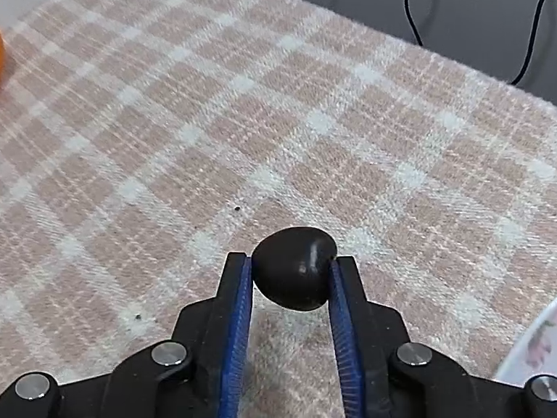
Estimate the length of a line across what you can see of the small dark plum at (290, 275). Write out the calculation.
True span ≈ 2.3 cm
Opposite edges: (285, 308), (298, 227)
Apparent span = √((298 − 285)² + (308 − 227)²) = 82 px
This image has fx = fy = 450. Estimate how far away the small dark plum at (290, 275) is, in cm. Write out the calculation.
Depth = focal length × true span ÷ apparent span = 450 × 2.3 ÷ 82 = 12.6 cm
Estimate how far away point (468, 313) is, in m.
0.145
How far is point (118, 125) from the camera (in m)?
0.217
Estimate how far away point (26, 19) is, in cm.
29.7
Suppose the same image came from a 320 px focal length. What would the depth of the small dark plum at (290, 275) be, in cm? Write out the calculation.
Depth = focal length × true span ÷ apparent span = 320 × 2.3 ÷ 82 = 9.0 cm
